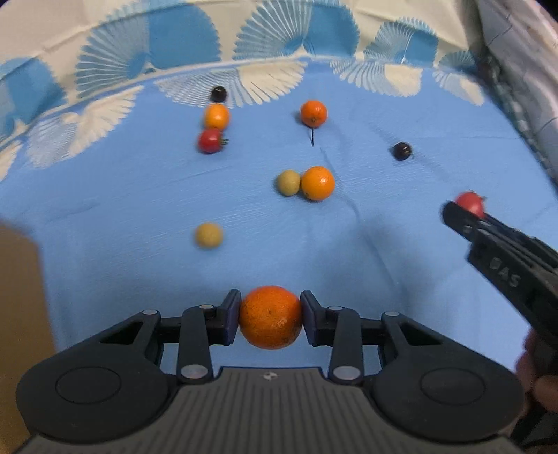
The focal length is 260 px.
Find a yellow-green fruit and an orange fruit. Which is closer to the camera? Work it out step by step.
Yellow-green fruit: at (289, 180), depth ~ 27.9 cm
Orange fruit: at (270, 313), depth ~ 11.9 cm
Comparison: 11.9 < 27.9
Answer: orange fruit
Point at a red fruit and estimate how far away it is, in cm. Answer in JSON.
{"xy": [210, 142], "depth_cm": 29.4}
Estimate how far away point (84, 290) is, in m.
0.220
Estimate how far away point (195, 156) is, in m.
0.303
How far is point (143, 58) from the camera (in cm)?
33.3
